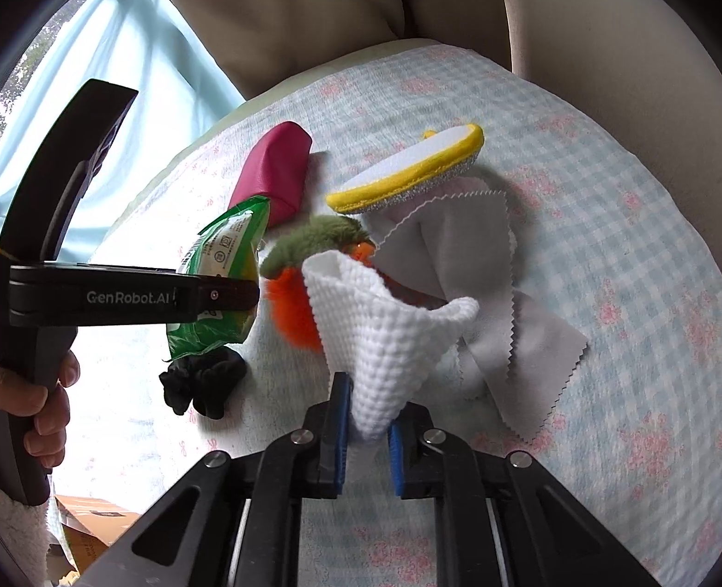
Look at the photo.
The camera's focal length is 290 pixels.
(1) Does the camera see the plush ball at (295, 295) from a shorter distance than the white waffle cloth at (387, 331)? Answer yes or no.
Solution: No
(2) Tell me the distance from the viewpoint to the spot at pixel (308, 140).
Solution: 25.1 centimeters
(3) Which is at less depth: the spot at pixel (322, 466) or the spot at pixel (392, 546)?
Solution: The spot at pixel (322, 466)
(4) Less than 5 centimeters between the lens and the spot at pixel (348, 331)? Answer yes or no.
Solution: No
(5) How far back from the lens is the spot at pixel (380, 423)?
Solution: 8.8 centimeters
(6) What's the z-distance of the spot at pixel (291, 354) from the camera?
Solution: 19.1 centimeters
